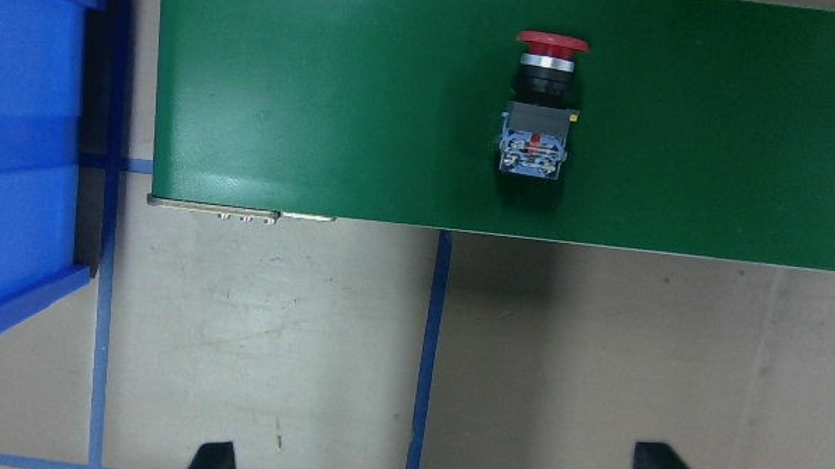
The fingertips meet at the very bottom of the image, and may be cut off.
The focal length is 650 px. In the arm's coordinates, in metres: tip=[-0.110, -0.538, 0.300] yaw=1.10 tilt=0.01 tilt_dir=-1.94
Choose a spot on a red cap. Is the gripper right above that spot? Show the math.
Red cap: pixel (559, 47)
Where the gripper would land: (413, 253)
Error right in the picture ≈ 0.083 m
Error up in the picture ≈ 0.130 m
Picture right, in the arm's axes = (cos(yaw), sin(yaw)) = (cos(1.10), sin(1.10)) = (0.454, 0.891)
Picture up, in the arm's axes = (-sin(yaw), cos(yaw)) = (-0.891, 0.454)
Move = error right × picture right + error up × picture up = 0.083 × (0.454, 0.891) + 0.130 × (-0.891, 0.454) = (-0.078, 0.133) m
New position = tip + move = (-0.110, -0.538) + (-0.078, 0.133) = (-0.188, -0.405) m
Length of the move = √((-0.078)² + 0.133²) = 0.154 m
Lined up (within 0.02 m)? 0.154 ≥ 0.02, so no
